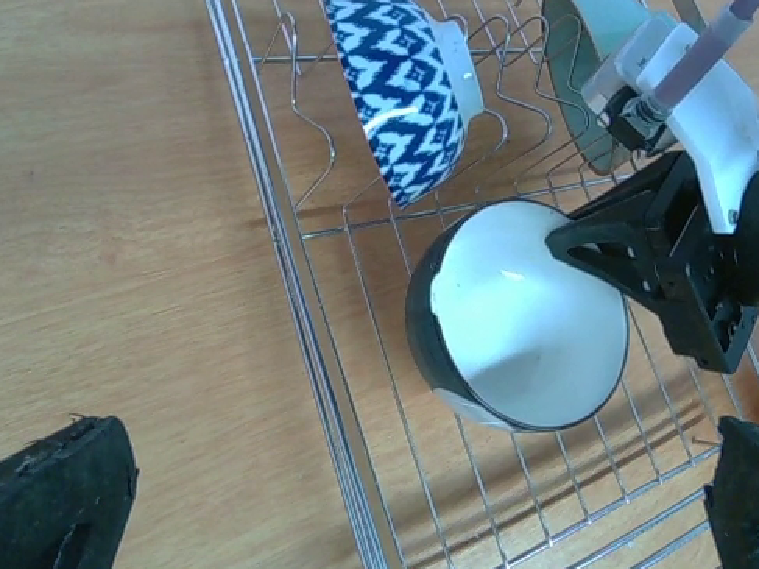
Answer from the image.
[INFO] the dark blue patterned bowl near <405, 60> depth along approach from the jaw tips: 201mm
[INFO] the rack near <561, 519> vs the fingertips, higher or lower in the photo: lower
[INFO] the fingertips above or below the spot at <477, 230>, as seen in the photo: below
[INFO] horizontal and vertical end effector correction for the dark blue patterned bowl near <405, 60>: 7mm to the left, 26mm up
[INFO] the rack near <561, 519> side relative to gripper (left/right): right
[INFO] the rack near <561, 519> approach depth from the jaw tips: 179mm
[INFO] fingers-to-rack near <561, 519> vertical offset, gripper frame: 232mm down
